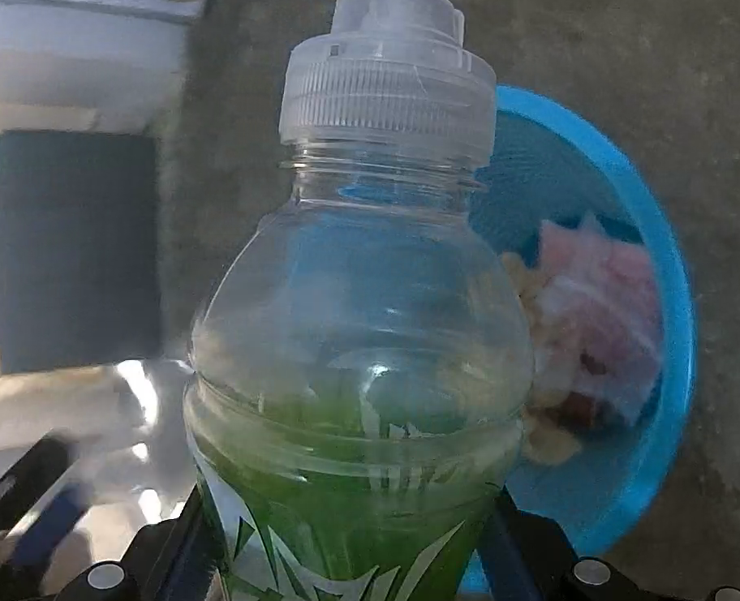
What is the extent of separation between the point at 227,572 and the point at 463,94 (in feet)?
0.348

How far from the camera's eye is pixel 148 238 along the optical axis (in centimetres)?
108.4

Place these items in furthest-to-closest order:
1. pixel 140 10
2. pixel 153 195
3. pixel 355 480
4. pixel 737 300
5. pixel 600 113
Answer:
pixel 153 195, pixel 140 10, pixel 600 113, pixel 737 300, pixel 355 480

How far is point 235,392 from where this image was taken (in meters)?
0.082

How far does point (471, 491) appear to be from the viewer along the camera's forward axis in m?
0.083

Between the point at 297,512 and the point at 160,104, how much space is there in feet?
4.208

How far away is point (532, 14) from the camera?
42.7cm

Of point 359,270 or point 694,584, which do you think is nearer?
point 359,270

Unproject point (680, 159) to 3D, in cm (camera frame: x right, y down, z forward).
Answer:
(25.4, -12.2, 34.1)

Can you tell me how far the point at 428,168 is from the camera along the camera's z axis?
0.086 meters

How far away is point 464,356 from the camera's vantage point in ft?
0.271

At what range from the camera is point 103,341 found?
100.2cm

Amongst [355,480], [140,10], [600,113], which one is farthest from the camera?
[140,10]

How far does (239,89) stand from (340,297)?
2.859 ft

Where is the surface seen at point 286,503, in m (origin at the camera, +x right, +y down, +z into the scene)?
(-0.014, 0.034, 0.078)

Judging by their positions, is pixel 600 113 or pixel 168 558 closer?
pixel 168 558

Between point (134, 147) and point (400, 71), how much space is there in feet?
3.887

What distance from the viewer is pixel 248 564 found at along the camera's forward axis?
0.277 ft

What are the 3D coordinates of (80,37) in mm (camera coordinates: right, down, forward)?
(-634, -612, 868)

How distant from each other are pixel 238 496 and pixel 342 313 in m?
0.037

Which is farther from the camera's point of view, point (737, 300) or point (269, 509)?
point (737, 300)

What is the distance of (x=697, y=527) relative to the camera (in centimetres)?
33.0

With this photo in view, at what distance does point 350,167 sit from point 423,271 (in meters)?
0.023
